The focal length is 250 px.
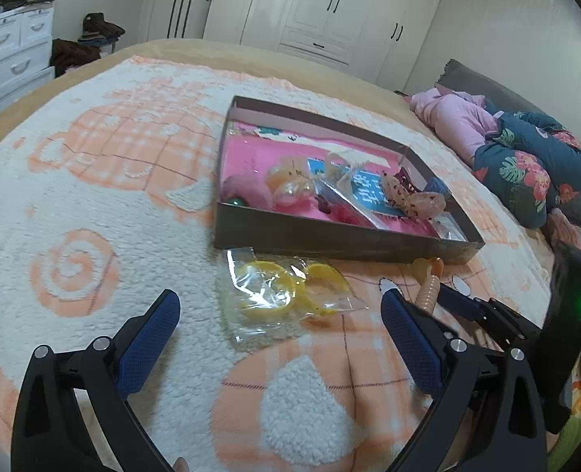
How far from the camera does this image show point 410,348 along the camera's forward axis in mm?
81

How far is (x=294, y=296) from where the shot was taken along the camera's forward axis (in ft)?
0.451

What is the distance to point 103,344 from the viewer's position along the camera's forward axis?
0.060m

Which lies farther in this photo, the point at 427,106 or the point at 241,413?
the point at 427,106

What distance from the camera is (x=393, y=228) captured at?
0.825 feet

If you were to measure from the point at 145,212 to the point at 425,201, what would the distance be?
0.876 feet

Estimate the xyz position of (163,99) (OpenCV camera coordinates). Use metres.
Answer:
(-0.196, -0.210, 0.303)

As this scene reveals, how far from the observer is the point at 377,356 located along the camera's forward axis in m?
0.142

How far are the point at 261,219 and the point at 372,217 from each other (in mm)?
113

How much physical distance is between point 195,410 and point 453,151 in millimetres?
1091

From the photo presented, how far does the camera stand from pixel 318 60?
2174 mm

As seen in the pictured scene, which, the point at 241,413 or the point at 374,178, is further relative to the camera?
the point at 374,178

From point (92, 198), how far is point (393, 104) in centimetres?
131.0

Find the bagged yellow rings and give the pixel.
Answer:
(279, 291)

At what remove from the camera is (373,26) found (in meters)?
1.869

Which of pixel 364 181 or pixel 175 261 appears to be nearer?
pixel 175 261

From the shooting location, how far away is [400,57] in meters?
2.136

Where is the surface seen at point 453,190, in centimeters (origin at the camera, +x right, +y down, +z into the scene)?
(33.4, -8.9, 42.0)
